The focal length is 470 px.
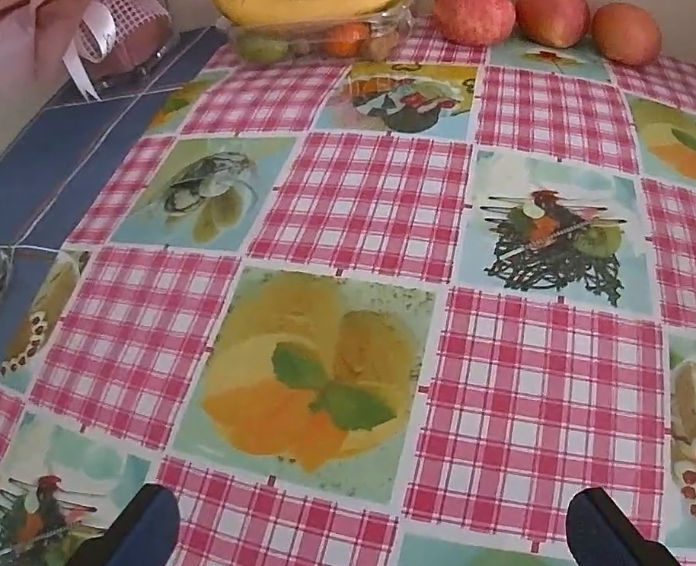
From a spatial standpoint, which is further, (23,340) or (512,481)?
(23,340)

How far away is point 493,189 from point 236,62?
32.3 cm

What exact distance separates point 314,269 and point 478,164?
13.5 centimetres

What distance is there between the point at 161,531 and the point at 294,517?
0.377 ft

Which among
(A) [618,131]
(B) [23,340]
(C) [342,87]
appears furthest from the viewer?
(C) [342,87]

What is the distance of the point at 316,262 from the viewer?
27.0 centimetres

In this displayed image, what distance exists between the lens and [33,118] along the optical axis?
1.660ft

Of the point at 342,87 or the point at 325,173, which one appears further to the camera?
the point at 342,87

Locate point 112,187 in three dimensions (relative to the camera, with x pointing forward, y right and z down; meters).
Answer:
(0.358, -0.199, -0.087)

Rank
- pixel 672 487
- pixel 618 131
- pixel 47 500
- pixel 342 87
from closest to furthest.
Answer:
pixel 672 487, pixel 47 500, pixel 618 131, pixel 342 87

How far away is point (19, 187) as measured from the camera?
0.404 meters

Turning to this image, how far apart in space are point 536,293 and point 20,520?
0.325 m

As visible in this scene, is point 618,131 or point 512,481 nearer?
point 512,481

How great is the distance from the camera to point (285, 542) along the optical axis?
181mm

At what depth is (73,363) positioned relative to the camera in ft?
0.846

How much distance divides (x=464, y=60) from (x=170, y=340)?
34.7 centimetres

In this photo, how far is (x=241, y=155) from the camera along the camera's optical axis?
0.347m

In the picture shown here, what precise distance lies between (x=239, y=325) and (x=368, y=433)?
0.096 m

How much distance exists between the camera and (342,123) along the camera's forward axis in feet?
1.138

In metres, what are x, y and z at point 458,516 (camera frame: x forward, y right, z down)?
(0.179, 0.048, 0.099)

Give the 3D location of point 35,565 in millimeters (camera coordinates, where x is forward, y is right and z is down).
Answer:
(182, -179, 148)

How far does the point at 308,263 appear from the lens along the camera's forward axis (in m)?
0.271

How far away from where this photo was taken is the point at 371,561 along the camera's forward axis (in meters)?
0.172
